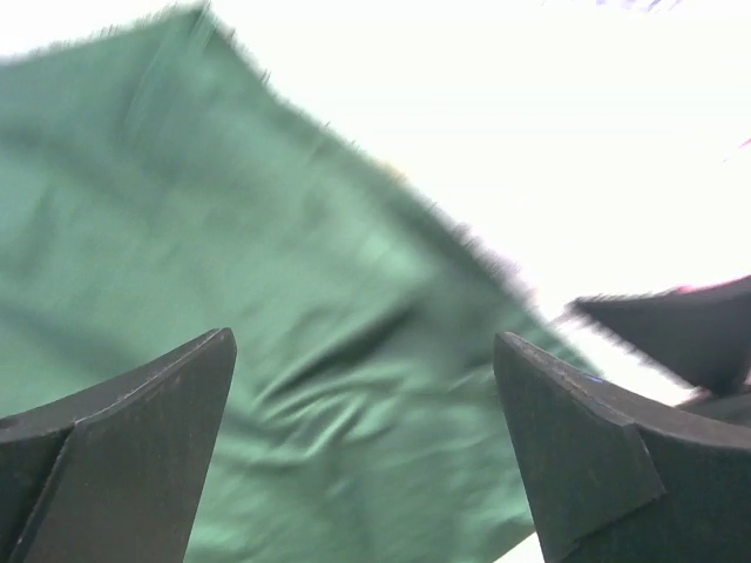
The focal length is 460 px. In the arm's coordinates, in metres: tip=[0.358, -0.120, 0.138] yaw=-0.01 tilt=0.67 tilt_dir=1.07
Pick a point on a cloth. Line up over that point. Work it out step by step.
Cloth: pixel (176, 205)
Where the gripper would land: (289, 259)
Offset right in the picture ≈ -0.055 m
Offset up in the picture ≈ 0.031 m
Picture right, in the arm's axes = (cos(yaw), sin(yaw)) = (cos(-0.01), sin(-0.01)) = (1.000, -0.010)
Picture up, in the arm's axes = (-sin(yaw), cos(yaw)) = (0.010, 1.000)
Move = offset right * picture right + offset up * picture up = -0.055 * (1.000, -0.010) + 0.031 * (0.010, 1.000) = (-0.055, 0.032) m
Goal = tip + move = (0.358, -0.120) + (-0.055, 0.032) = (0.303, -0.088) m
Distance to move = sqrt((-0.055)^2 + 0.032^2) = 0.064 m
Lined up before the move (within 0.02 m)? 0.064 >= 0.02, so no
